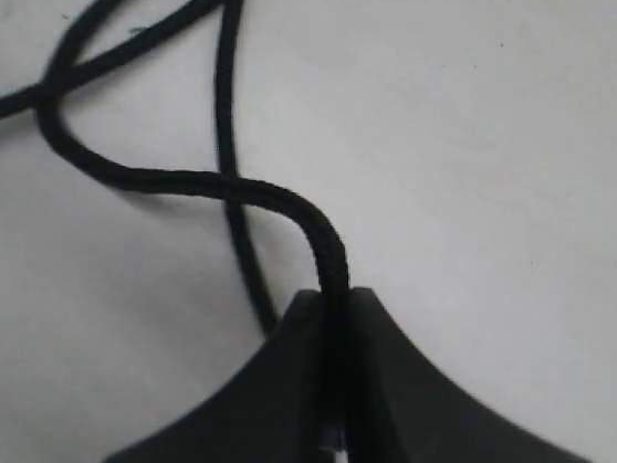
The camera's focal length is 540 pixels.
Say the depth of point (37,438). The z-distance from the camera to point (37,438) is 0.180 m.
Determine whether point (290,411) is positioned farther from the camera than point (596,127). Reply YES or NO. NO
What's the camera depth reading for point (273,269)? The estimated depth of point (273,269) from the camera is 0.194 m.
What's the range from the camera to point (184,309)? Point (184,309) has a depth from the camera of 0.189 m.
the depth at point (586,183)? The estimated depth of point (586,183) from the camera is 0.213 m.
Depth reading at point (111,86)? From where the picture was taken, point (111,86) is about 0.189 m away.
